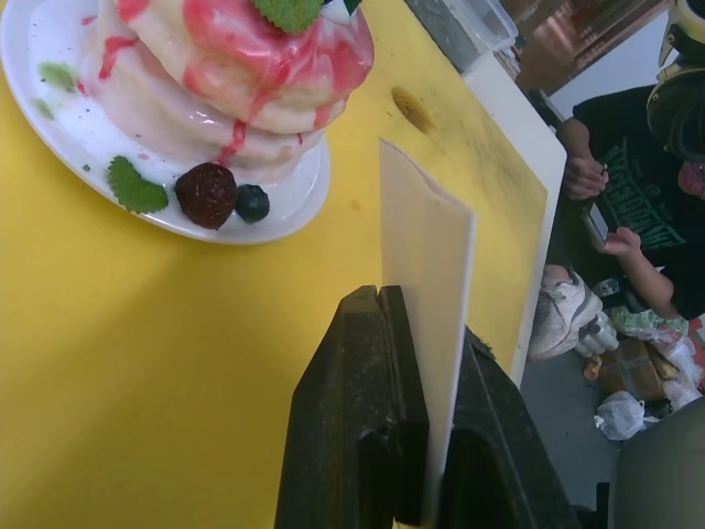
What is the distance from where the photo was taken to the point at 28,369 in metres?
0.102

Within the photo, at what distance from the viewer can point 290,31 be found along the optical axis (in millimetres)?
104

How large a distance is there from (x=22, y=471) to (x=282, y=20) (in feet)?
0.386

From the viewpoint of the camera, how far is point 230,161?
0.132 metres

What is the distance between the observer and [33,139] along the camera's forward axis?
0.426 ft

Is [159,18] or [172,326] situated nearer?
[159,18]

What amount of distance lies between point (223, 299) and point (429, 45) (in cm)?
32.9

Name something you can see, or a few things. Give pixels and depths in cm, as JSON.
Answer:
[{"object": "cake", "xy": [237, 65], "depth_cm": 10.7}, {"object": "person", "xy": [628, 187], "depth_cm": 97.1}]

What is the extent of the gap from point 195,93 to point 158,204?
32mm

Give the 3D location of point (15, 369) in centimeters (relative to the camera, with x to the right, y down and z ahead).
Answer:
(-8.0, 2.4, 10.1)

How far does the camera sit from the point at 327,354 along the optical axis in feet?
0.226

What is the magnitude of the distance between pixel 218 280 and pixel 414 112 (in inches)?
8.15

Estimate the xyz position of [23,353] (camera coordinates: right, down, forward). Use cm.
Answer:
(-8.0, 2.0, 10.3)

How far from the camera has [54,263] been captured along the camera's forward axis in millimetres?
118

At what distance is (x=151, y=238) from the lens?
139 mm

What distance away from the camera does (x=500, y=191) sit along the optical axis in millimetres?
347

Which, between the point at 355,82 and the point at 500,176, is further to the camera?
the point at 500,176

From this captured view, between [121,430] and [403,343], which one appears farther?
[121,430]
